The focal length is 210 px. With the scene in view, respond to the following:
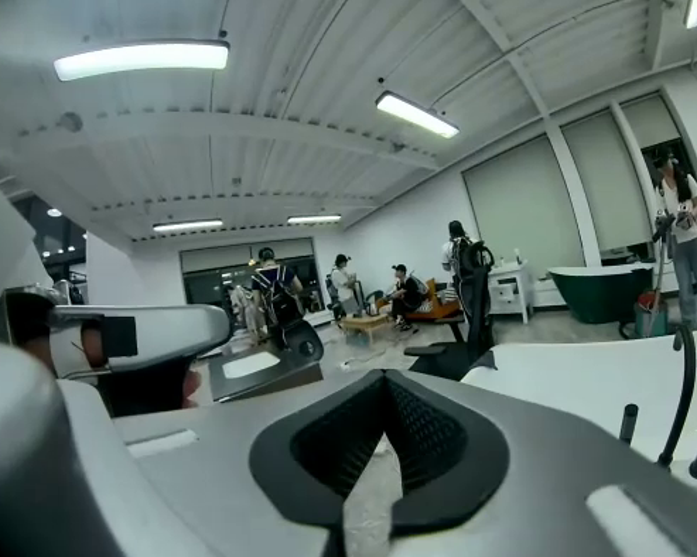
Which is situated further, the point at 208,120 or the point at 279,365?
the point at 208,120

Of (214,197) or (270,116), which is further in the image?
(214,197)

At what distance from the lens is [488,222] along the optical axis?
2856 mm

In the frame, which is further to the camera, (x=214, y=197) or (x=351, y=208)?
(x=351, y=208)

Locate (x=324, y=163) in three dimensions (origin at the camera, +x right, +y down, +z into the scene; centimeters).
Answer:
(-39.2, -166.3, 285.6)

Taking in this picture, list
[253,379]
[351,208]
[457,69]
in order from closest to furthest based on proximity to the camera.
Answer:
1. [253,379]
2. [457,69]
3. [351,208]

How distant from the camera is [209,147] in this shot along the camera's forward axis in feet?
6.492

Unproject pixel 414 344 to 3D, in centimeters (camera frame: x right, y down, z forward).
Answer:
(89.7, 92.6, 278.6)

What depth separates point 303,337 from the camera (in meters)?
2.055

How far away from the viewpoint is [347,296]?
3829mm

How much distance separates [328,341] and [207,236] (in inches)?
136.42

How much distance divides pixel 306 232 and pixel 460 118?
412.3 centimetres

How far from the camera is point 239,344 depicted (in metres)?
4.283

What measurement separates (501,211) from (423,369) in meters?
2.878

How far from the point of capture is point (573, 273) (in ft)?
4.967

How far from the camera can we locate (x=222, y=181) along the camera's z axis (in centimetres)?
271.2

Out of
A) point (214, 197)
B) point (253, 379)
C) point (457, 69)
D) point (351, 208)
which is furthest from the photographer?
point (351, 208)

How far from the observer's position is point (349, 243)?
5585mm

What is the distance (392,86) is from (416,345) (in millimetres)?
3052

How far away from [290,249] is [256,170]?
8.367 feet

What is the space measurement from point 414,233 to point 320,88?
126.48 inches

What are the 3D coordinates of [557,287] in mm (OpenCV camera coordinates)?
(2298, 150, 1677)

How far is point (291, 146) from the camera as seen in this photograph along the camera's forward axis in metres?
2.341
